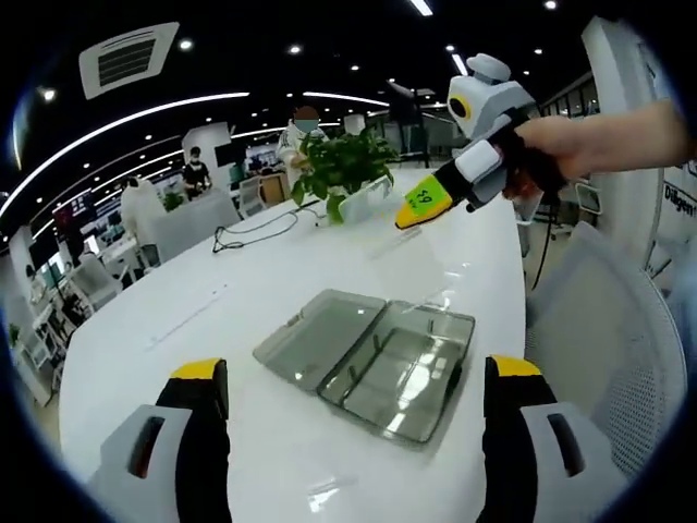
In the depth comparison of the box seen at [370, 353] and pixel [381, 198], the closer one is the box seen at [370, 353].
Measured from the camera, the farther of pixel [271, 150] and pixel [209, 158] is pixel [271, 150].
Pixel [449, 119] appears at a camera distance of 4.3 m.
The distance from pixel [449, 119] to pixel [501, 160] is 5.6 m.
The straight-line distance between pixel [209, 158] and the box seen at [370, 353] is 5.6 m.
